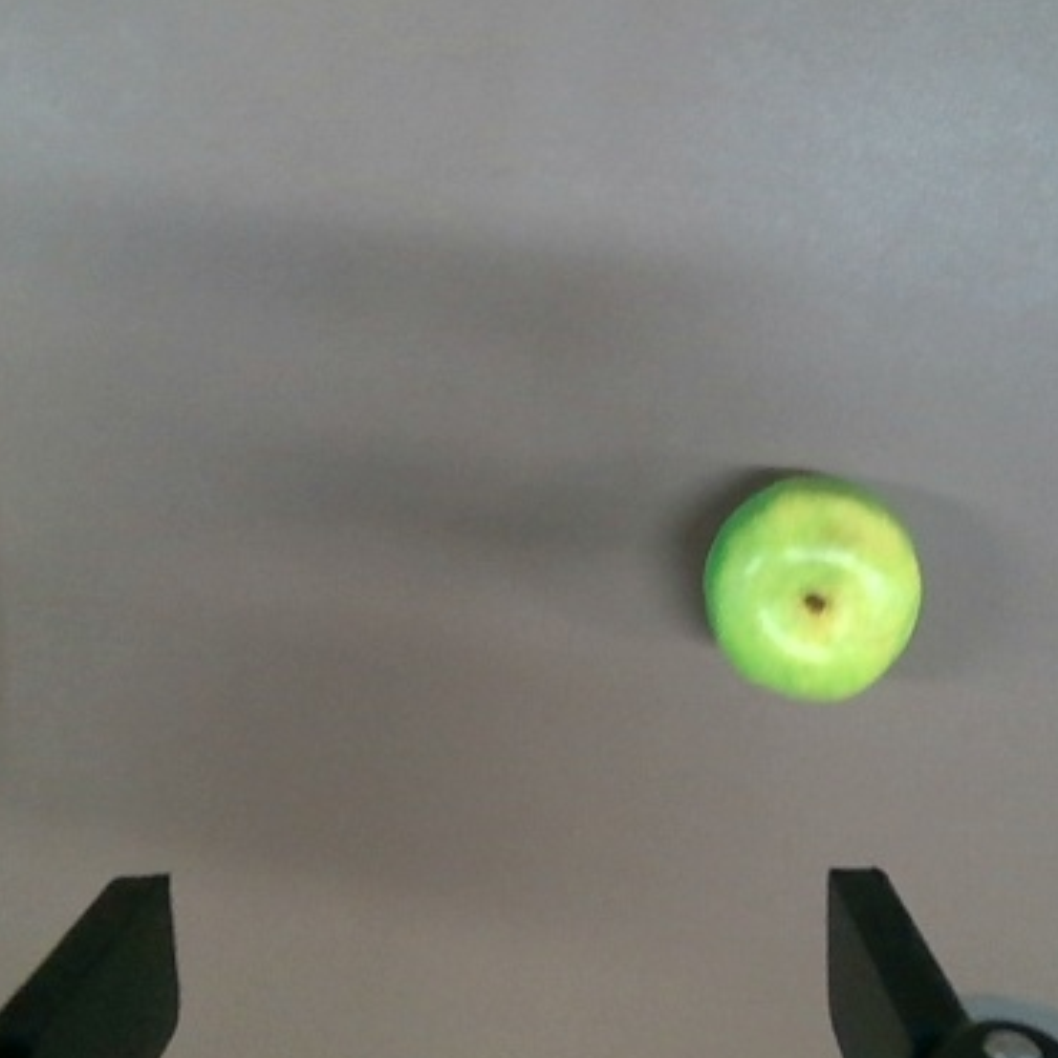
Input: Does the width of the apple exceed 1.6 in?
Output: yes
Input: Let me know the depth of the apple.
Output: Maybe 15.2 in.
